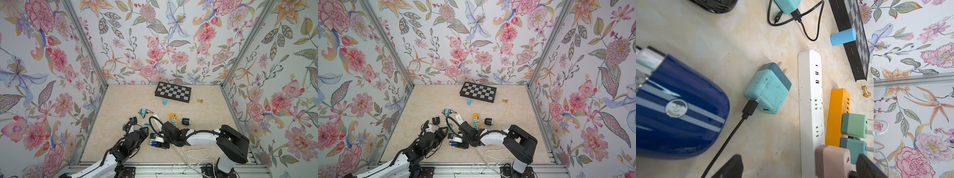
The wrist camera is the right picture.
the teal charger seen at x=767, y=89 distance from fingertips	7.9 centimetres.
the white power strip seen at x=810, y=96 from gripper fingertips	13.1 centimetres.
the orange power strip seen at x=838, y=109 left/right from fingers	8.6 centimetres right.
